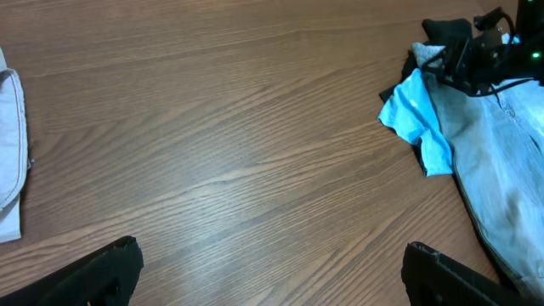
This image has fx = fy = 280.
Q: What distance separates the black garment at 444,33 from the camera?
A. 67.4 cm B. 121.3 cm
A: A
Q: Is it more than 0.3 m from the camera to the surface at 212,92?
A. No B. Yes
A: B
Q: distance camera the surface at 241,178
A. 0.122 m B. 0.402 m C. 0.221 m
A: B
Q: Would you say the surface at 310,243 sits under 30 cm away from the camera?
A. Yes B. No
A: B
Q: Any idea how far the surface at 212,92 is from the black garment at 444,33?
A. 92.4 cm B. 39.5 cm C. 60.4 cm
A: C
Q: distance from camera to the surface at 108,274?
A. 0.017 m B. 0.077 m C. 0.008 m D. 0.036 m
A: B
